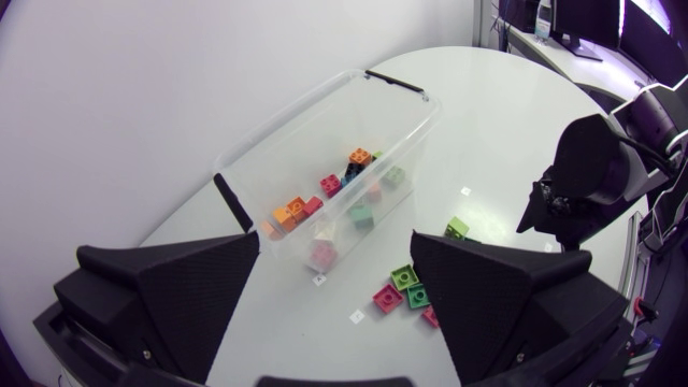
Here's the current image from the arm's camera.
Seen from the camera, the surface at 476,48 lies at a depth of 73 centimetres.
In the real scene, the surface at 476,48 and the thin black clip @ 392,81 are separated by 70 centimetres, point to point.
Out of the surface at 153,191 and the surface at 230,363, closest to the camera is the surface at 230,363.
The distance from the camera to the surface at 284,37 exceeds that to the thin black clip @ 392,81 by 18 centimetres.
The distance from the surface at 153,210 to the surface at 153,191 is 5 centimetres.
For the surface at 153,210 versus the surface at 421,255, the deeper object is the surface at 153,210.
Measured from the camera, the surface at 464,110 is 52 centimetres away.
